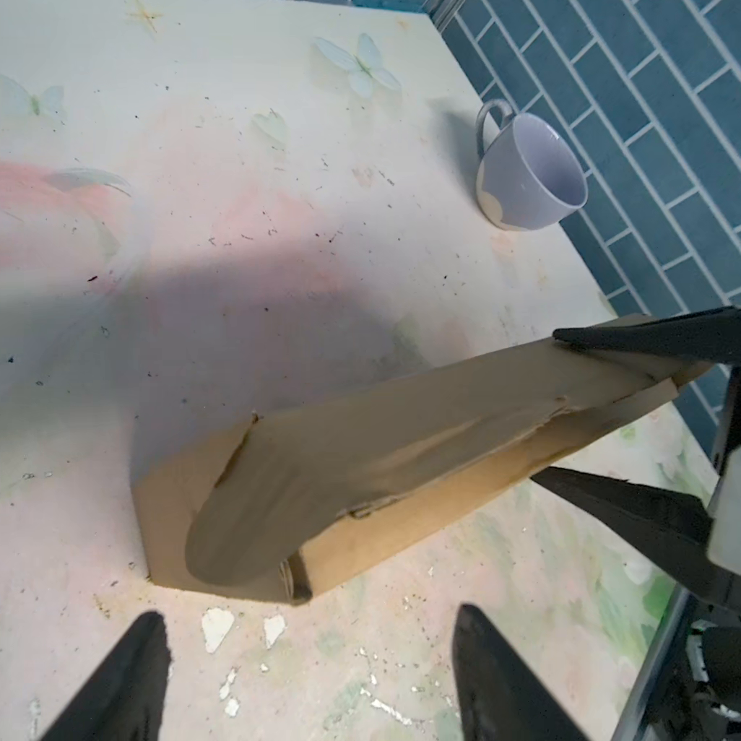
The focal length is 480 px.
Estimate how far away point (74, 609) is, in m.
0.25
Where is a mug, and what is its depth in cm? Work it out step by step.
Pixel: (534, 185)
Edge pixels: (532, 115), (532, 229)
Size in pixels = 229 - 115 = 114 px
Physical size: about 12.5 cm
Depth = focal length * physical size / size in pixels = 480 * 12.5 / 114 = 52.6 cm
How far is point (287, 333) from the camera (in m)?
0.37
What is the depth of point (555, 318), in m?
0.57
